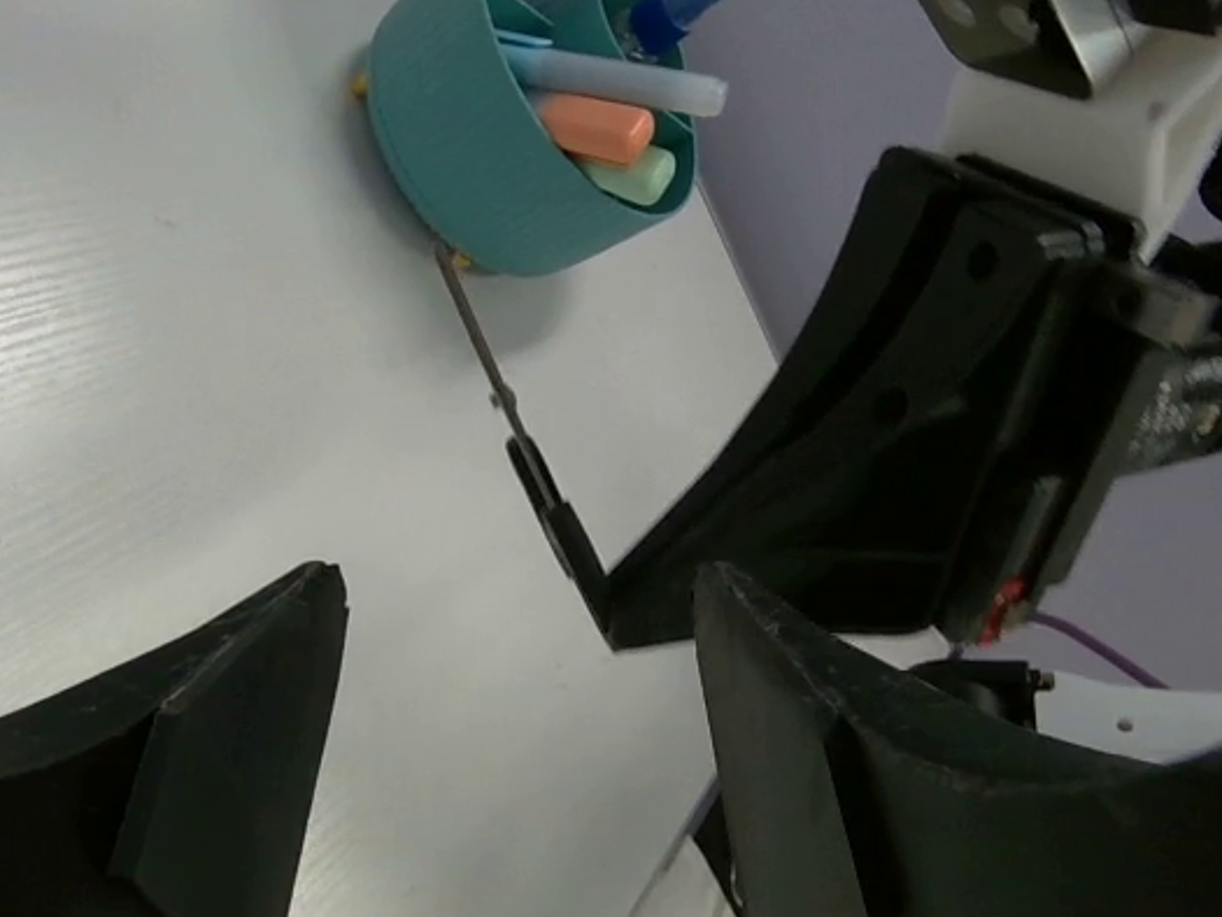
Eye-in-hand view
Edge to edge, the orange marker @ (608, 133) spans 0.8 in.
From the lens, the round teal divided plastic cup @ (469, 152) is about 14.6 in away.
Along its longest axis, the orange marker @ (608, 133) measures 1.8 in.
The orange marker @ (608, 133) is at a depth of 13.6 in.
